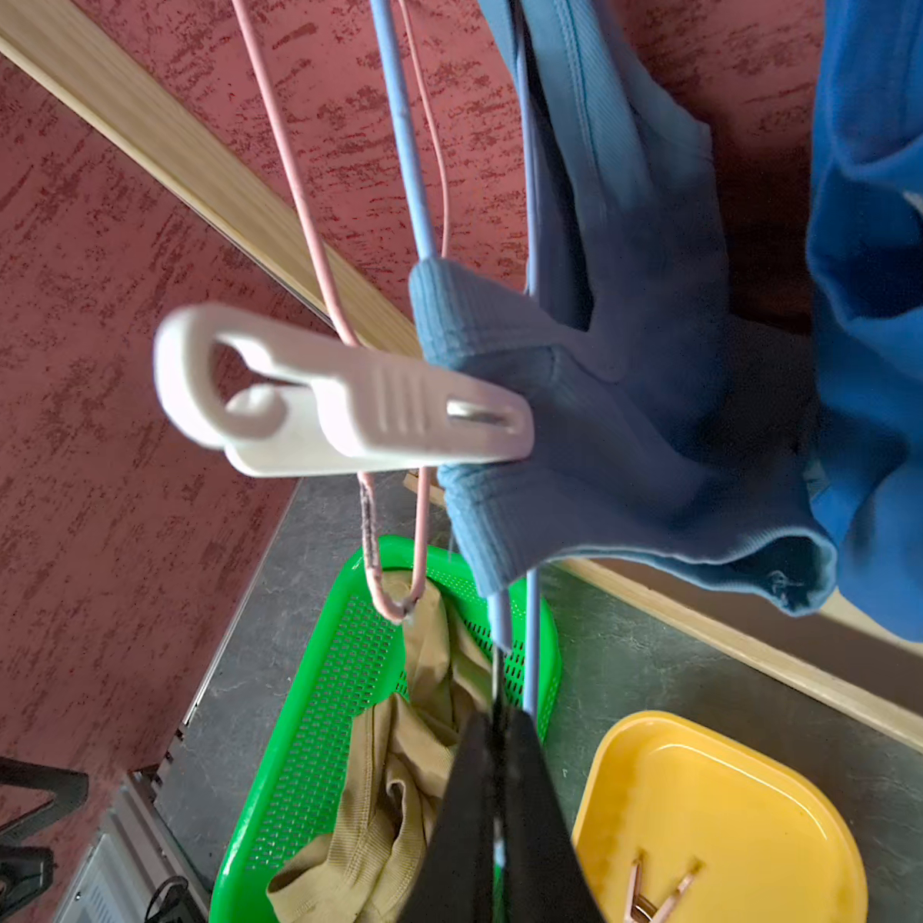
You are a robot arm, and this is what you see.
Question: Is the white clothespin inside 2 in of the manipulator's finger tips?
Answer: No

